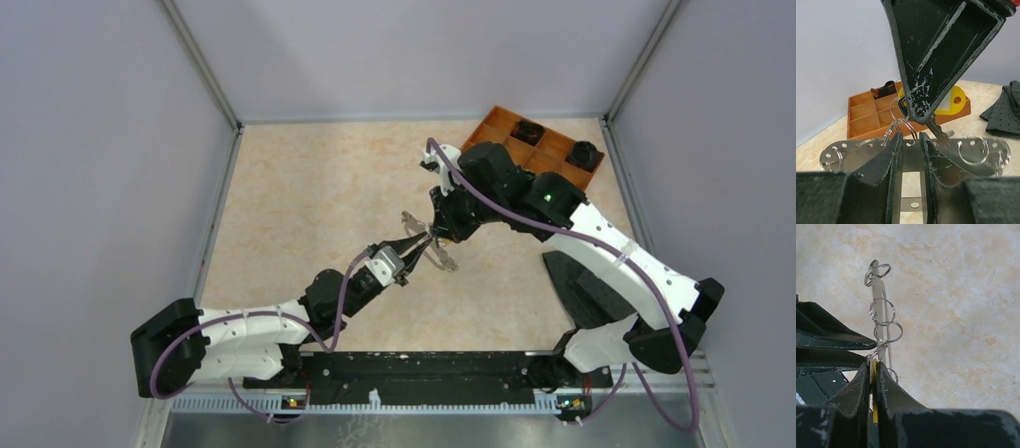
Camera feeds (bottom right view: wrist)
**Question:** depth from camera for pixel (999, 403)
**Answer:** approx. 407 millimeters

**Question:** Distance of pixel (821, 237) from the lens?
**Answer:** approx. 416 millimeters

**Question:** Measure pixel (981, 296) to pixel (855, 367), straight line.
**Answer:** approx. 312 millimeters

